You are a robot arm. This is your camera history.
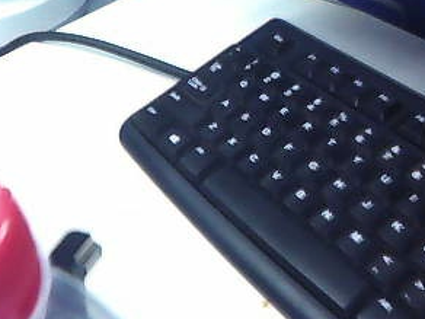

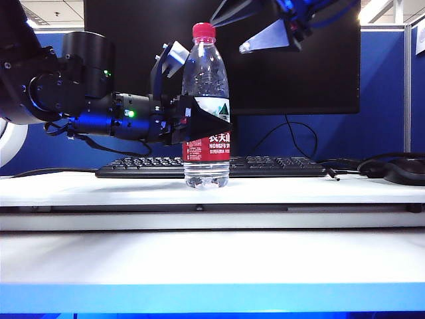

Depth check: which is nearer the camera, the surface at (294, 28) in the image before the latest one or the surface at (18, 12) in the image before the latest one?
the surface at (294, 28) in the image before the latest one

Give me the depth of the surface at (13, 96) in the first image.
~49.0 cm

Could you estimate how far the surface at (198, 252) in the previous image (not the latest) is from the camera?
~38.3 cm

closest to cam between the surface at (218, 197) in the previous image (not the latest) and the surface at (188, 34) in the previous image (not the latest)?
the surface at (218, 197) in the previous image (not the latest)

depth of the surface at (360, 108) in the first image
~41.1 cm

